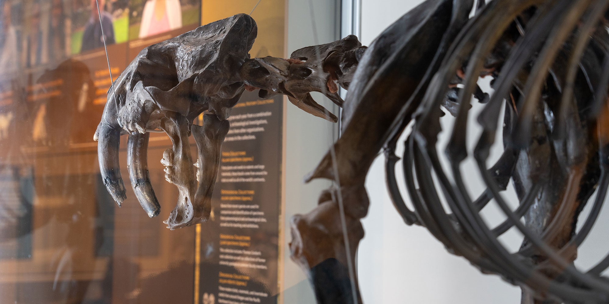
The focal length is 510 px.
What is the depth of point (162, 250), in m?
1.478
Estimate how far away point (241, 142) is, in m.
1.512
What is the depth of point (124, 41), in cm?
136.3
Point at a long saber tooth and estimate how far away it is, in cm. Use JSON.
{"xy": [141, 173], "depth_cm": 101.4}
